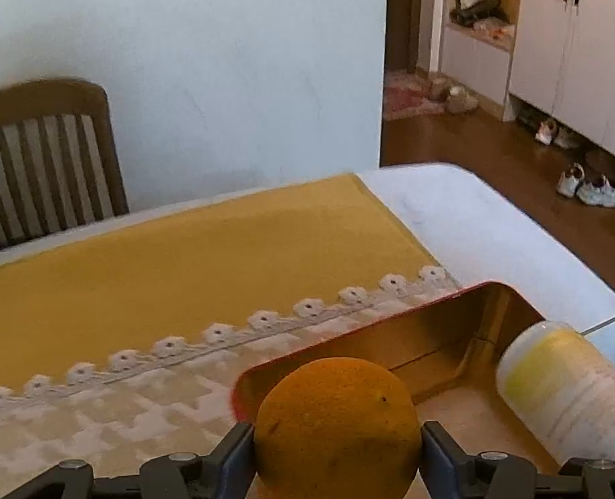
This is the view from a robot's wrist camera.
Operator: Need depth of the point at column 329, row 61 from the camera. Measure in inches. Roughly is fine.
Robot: 46 inches, roughly.
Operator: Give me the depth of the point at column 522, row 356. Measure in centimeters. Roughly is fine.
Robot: Roughly 19 centimeters from the viewpoint.
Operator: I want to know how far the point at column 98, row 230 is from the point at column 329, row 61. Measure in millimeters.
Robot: Somewhere around 869 millimeters.
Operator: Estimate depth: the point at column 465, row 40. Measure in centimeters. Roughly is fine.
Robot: It's 258 centimeters away.
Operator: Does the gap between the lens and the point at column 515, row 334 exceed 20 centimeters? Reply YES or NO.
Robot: YES
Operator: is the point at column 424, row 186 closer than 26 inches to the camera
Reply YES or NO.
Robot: YES
